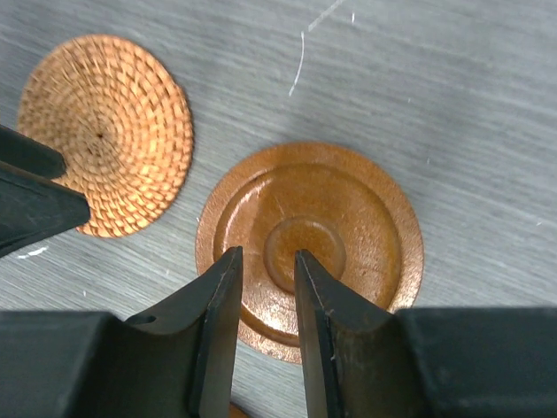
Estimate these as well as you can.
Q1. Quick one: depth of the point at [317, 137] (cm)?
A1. around 17 cm

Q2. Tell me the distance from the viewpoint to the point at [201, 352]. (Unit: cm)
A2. around 6 cm

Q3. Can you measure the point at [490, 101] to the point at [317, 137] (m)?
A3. around 0.08 m

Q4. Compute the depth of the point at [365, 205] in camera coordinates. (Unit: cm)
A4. around 16 cm

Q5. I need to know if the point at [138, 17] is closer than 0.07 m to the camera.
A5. no

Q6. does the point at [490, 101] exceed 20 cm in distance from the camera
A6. no

